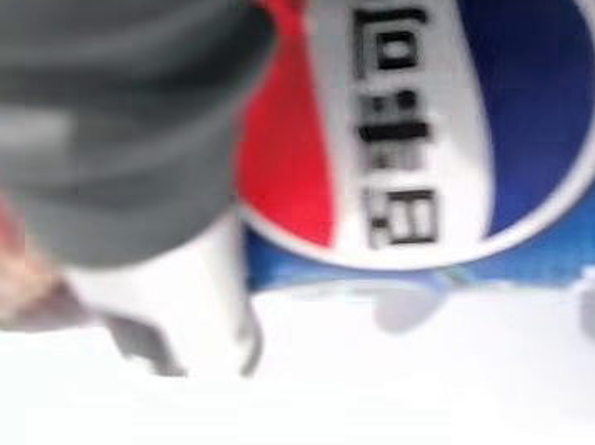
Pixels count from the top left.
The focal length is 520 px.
Operator: camera to the spot at x=594, y=217 distance pls
Round it. Reply in plain English.
Robot: Roughly 3 inches from the viewpoint.
Operator: What's the camera depth reading for the spot at x=390, y=29? Round it. Reply in plain English.
Robot: Close to 3 inches.
Operator: Which lies at the greater depth: the spot at x=575, y=75 or the spot at x=494, y=285? Reply in plain English.
Robot: The spot at x=494, y=285 lies farther out.
Operator: Now find how far the spot at x=575, y=75 is from the spot at x=492, y=230. Round it. Reply in plain English.
Robot: approx 1 inch
Operator: Checking: how far is the spot at x=390, y=29 from the spot at x=287, y=197? Round it. Reply in plain English.
Robot: The distance is about 1 inch.
